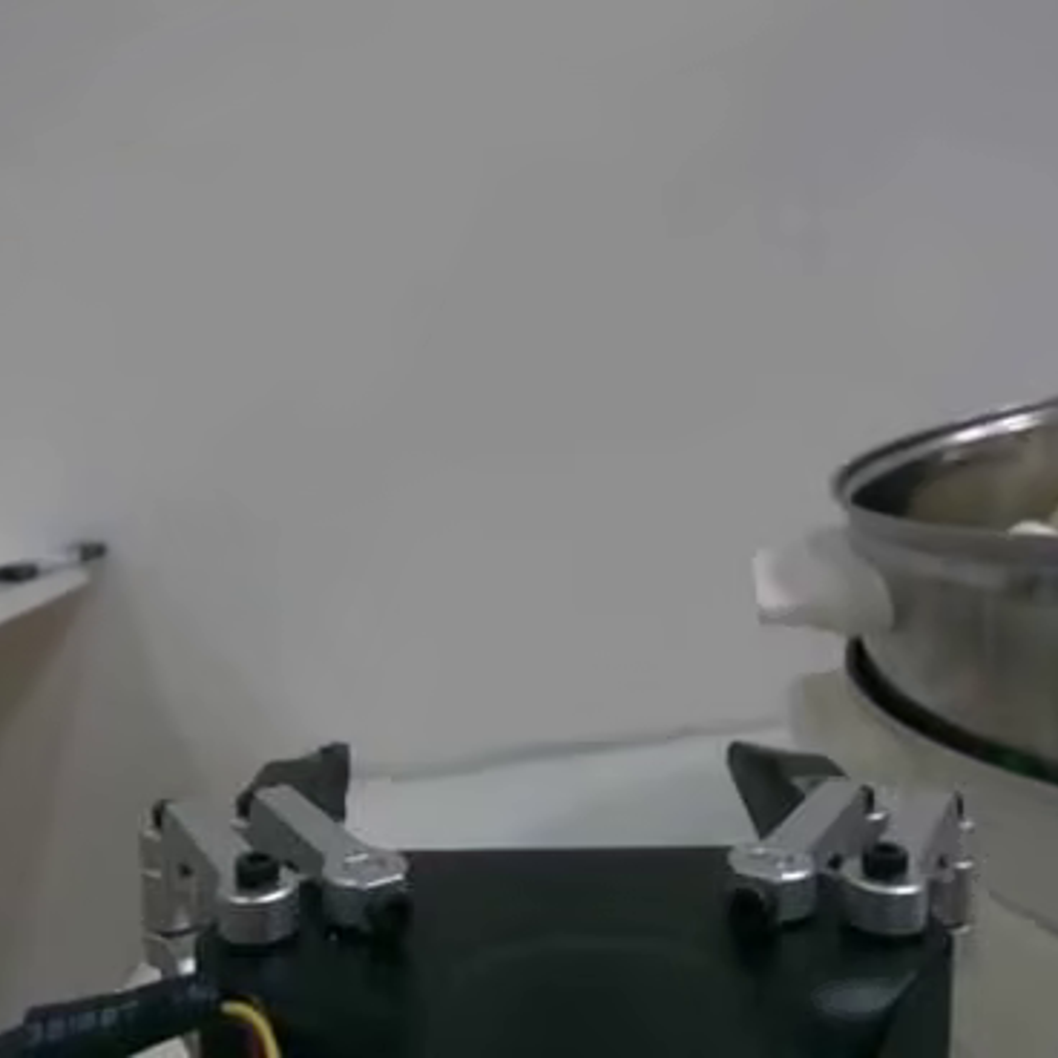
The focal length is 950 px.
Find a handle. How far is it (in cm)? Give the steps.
Location: (817, 585)
Edges: (758, 598), (874, 575)
Span in pixels = sqrt((874 - 758)^2 + (598 - 575)^2) = 118 px
Actual span: about 4.0 cm
Distance = focal length * actual span / span in pixels = 950 * 4.0 / 118 = 32.2 cm
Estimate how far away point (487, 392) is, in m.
0.66
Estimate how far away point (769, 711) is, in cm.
67.8
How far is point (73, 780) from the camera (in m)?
0.76
